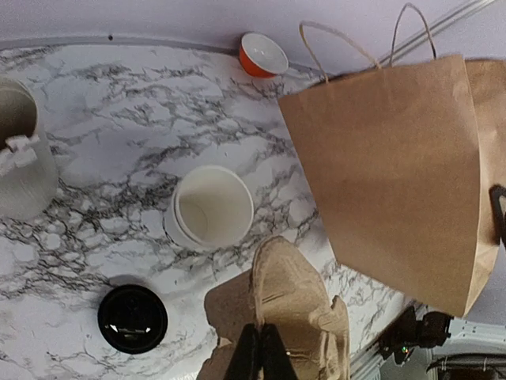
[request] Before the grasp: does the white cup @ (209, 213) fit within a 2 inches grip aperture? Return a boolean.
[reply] false
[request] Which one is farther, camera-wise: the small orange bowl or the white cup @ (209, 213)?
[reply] small orange bowl
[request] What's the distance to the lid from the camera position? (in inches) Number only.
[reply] 11.6
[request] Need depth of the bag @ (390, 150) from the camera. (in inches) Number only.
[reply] 10.7
